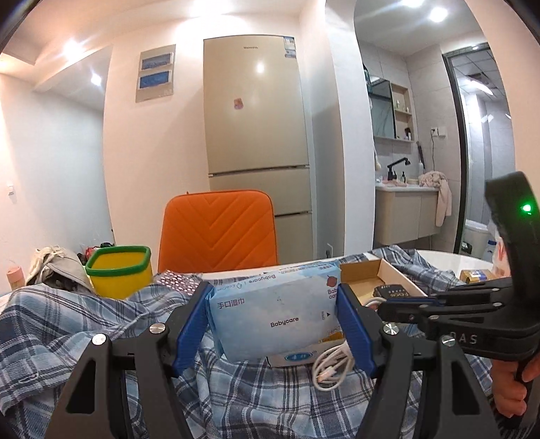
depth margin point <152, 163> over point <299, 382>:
1.2 meters
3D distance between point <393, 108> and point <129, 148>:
2.3 meters
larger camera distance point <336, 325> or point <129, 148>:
point <129, 148>
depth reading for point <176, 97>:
1.3 meters
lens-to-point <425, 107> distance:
1.6 meters
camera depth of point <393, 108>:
1.6 meters
